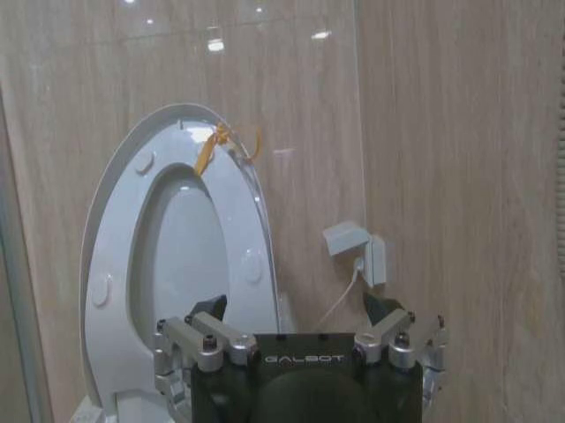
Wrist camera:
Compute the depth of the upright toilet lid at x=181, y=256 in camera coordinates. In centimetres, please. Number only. 62.0
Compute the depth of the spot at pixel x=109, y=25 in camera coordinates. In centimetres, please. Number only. 83.6
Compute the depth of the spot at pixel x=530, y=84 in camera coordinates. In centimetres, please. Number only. 33.0
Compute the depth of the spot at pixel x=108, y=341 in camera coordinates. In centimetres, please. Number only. 53.9
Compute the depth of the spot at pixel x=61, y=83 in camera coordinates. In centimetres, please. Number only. 84.2
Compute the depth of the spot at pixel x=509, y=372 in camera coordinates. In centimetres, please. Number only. 39.3
